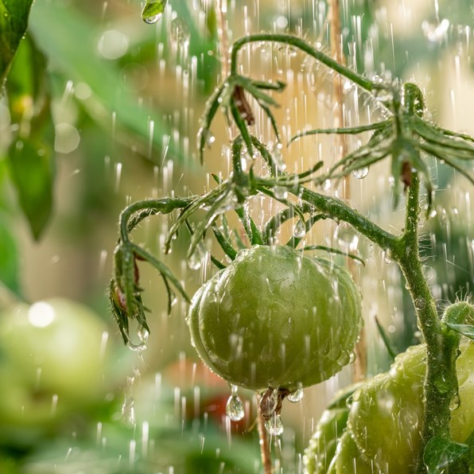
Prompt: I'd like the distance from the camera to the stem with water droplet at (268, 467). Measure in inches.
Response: Close to 16.5 inches.

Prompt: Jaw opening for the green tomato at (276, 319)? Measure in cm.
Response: Just about 4.8 centimeters.

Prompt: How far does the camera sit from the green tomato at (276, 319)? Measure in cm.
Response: That's 37.5 centimeters.

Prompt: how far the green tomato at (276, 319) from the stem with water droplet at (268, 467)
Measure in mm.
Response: About 64 millimeters apart.

